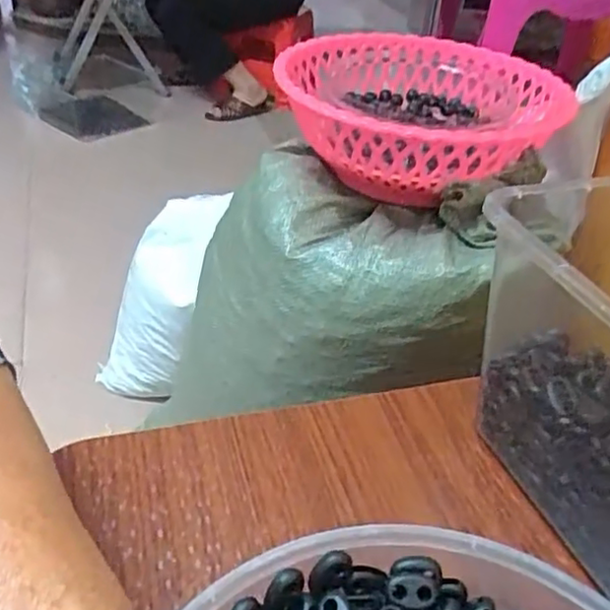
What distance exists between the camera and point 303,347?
0.65 m

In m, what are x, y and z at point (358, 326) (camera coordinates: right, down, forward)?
(0.050, 0.020, 0.618)

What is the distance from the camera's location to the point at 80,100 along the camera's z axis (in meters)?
2.01

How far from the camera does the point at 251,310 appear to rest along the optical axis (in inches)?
26.95

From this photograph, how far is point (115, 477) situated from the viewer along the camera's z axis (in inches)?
13.70

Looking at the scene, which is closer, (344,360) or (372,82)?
(344,360)

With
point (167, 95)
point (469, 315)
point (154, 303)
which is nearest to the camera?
point (469, 315)

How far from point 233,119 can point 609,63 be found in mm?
1770

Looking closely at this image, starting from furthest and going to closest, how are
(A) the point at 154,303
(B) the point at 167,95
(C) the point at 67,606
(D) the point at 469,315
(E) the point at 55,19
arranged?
(E) the point at 55,19 → (B) the point at 167,95 → (A) the point at 154,303 → (D) the point at 469,315 → (C) the point at 67,606

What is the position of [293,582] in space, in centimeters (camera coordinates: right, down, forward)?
(-0.5, 11.3, 26.6)

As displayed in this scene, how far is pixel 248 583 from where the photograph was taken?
260mm

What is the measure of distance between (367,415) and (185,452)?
0.11 metres

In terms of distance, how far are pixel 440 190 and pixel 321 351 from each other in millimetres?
196

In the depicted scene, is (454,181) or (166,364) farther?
(166,364)

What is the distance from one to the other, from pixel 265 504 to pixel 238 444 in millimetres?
39

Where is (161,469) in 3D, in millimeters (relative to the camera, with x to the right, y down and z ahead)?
(-76, 87, 348)

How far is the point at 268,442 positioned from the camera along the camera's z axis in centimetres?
37.5

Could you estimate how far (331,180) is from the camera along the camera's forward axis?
70.6cm

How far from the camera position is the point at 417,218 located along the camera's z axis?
68.3 centimetres

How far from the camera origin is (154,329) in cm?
102.6

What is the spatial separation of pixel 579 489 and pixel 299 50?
1.907 feet

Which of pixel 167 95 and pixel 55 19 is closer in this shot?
pixel 167 95

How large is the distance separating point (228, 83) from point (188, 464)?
2.15 meters
